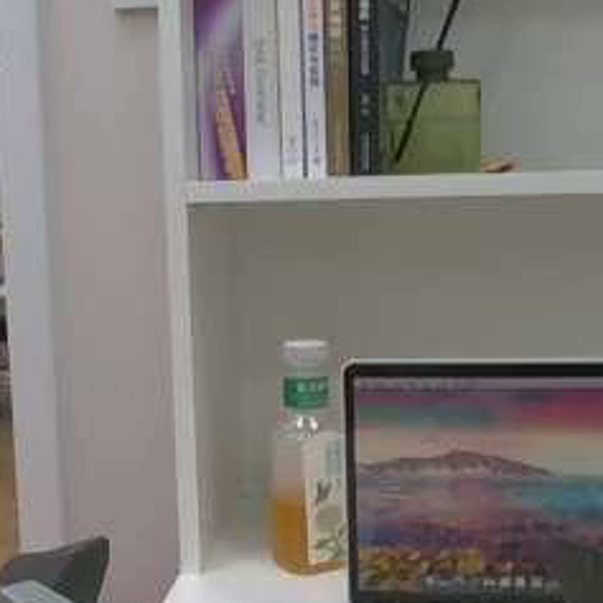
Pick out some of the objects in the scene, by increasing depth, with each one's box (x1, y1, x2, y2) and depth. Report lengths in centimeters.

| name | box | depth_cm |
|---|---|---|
| green object | [282, 377, 328, 410] | 87.4 |
| green object | [382, 48, 481, 173] | 92.6 |

